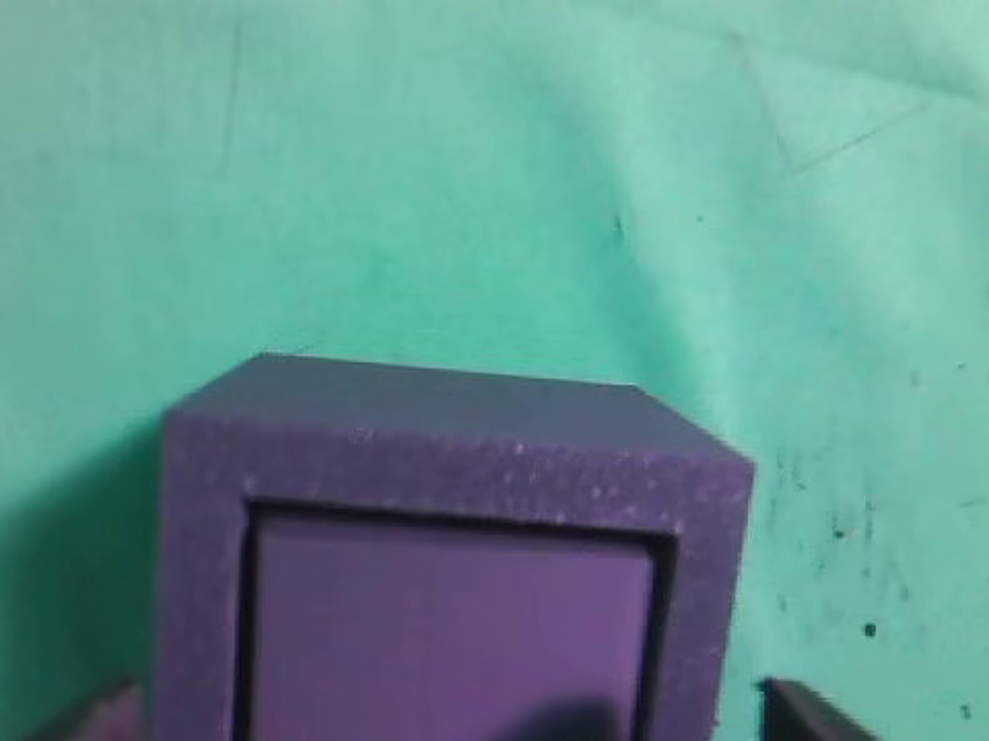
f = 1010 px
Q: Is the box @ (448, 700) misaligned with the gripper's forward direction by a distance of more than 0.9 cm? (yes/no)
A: yes
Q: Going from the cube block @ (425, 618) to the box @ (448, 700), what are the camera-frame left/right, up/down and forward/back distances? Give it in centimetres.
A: 0.3 right; 1.2 down; 0.2 forward
